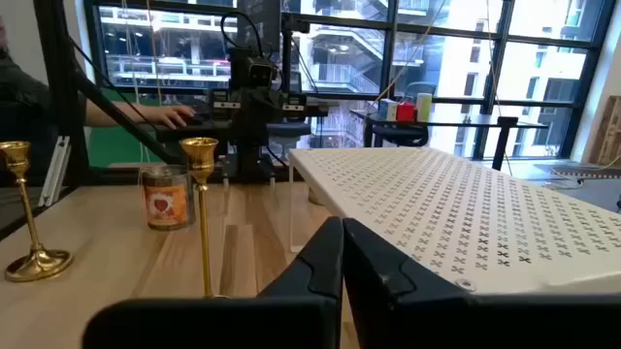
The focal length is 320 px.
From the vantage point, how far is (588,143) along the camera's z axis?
181.84 inches

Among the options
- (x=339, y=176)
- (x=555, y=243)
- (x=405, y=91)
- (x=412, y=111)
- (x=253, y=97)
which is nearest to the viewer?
(x=555, y=243)

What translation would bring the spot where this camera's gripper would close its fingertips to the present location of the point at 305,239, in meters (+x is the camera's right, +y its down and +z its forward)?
(-0.029, 0.087, 0.396)

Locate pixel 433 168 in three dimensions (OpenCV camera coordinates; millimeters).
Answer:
(138, -8, 373)

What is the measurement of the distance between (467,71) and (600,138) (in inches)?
93.89

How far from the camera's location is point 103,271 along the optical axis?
397mm

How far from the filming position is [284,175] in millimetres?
776

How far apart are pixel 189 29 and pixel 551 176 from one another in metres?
4.585

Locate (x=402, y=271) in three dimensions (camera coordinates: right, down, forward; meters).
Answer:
(0.018, 0.021, 0.067)

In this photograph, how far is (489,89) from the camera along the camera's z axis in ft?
14.015

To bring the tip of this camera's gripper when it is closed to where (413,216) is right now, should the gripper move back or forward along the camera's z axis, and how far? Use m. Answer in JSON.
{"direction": "forward", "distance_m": 0.128}

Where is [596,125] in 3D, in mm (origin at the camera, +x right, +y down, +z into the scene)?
(4090, -718, 4548)

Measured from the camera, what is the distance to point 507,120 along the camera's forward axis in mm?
2732

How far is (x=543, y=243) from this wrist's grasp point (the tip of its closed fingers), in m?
0.171

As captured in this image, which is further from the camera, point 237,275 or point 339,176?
point 237,275

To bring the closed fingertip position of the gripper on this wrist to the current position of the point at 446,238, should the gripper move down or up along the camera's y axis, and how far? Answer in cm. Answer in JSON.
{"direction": "down", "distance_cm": 2.4}

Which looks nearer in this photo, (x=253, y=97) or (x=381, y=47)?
(x=253, y=97)

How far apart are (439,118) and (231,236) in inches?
99.82

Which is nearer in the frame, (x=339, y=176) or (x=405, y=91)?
(x=339, y=176)

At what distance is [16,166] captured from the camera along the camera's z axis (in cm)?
35.3

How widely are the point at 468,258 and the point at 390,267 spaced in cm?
13.8

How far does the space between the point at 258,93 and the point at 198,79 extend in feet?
10.394

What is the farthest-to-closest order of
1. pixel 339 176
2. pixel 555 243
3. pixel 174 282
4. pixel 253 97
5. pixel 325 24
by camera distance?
pixel 325 24 > pixel 253 97 > pixel 174 282 > pixel 339 176 > pixel 555 243

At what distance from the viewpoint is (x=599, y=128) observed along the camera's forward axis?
455.3 centimetres

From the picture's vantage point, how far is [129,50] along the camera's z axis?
3.174 m

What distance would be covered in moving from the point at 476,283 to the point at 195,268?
1.184ft

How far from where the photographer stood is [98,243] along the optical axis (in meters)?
0.460
